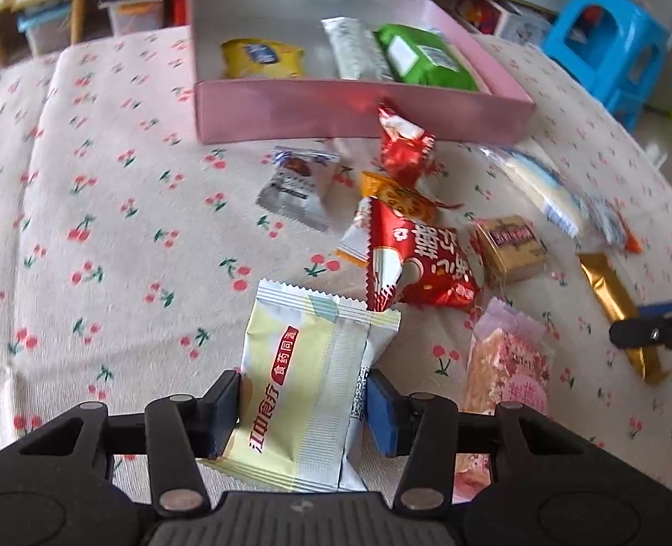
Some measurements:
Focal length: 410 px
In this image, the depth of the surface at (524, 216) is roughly 26.3 cm.
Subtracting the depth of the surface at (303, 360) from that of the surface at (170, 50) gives 14.9 cm.
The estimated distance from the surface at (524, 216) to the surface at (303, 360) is 20.3 cm.
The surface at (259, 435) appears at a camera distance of 12.7 cm.
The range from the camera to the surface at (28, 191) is 18.9 cm.
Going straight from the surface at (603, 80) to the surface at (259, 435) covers 141.9 cm.
